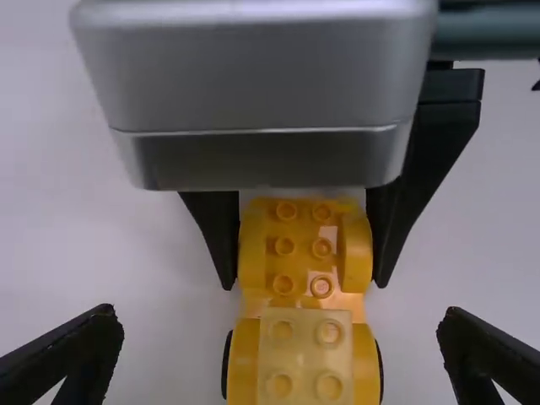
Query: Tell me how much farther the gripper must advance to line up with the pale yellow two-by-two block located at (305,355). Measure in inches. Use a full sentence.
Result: Along where the gripper points, the separation between its tips and the pale yellow two-by-two block located at (305,355) is 0.3 inches.
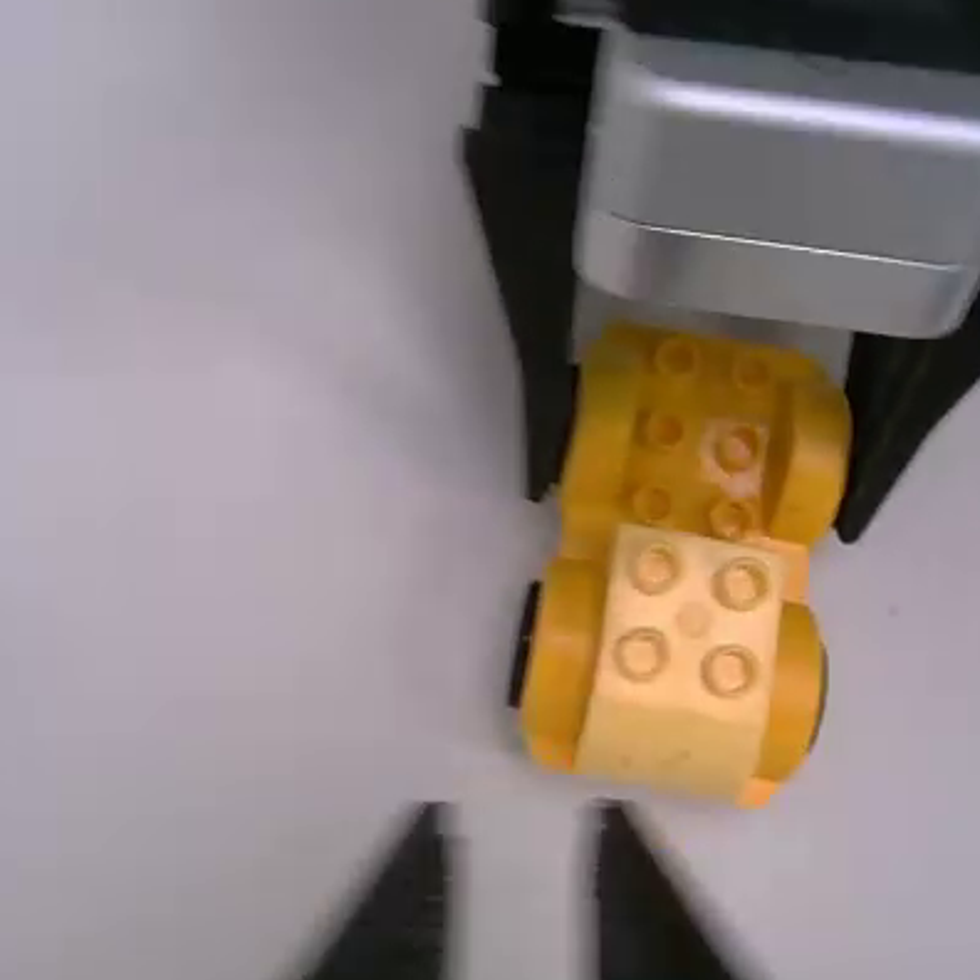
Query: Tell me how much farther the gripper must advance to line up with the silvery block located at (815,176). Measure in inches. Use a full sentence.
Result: Along where the gripper points, the separation between its tips and the silvery block located at (815,176) is 1.4 inches.
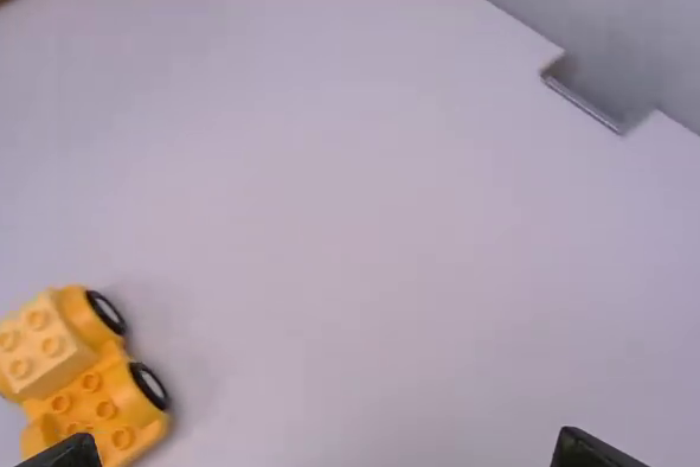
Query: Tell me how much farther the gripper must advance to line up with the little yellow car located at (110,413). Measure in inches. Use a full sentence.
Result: Along where the gripper points, the separation between its tips and the little yellow car is 3.6 inches.
